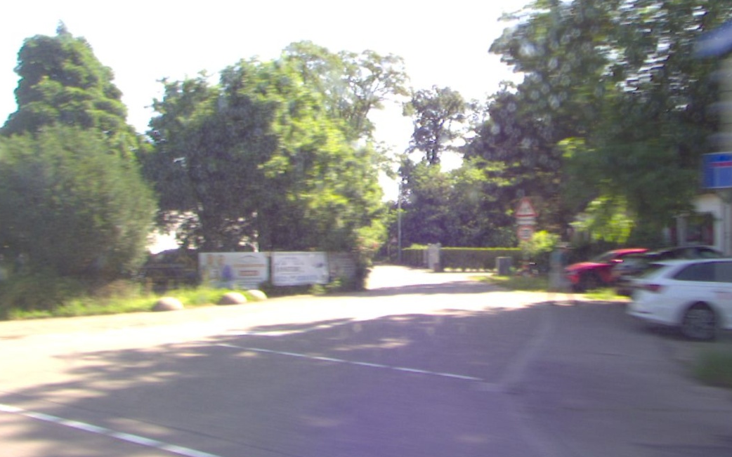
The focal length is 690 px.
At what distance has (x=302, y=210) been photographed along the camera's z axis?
2702 cm

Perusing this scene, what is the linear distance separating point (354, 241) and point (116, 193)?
10.2 metres

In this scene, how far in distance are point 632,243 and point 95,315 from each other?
20350mm

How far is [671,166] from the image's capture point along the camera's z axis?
43.7 ft

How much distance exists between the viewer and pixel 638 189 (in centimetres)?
1369

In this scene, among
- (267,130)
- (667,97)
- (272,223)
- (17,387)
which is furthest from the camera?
(272,223)

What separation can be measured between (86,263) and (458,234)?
5484 centimetres

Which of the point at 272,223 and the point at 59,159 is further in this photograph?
the point at 272,223

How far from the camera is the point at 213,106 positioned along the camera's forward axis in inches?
1034

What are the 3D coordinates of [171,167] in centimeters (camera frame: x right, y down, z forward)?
(-782, -237, 2877)

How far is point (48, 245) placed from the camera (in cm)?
1972

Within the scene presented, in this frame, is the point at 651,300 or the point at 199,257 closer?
the point at 651,300

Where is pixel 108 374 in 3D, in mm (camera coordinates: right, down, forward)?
(-3202, 1763, 8827)

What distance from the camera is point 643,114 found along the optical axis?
14.0 m

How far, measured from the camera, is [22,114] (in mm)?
25223

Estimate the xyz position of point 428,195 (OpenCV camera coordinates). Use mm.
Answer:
(6884, -3424, 74528)

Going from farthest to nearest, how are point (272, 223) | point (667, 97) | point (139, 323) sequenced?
point (272, 223), point (139, 323), point (667, 97)

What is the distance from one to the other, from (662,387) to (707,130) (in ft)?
26.6

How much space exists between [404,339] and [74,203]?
464 inches

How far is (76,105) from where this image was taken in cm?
2552

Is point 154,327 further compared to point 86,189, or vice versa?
point 86,189

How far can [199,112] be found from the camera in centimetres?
2644

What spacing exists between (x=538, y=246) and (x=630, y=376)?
98.9 feet
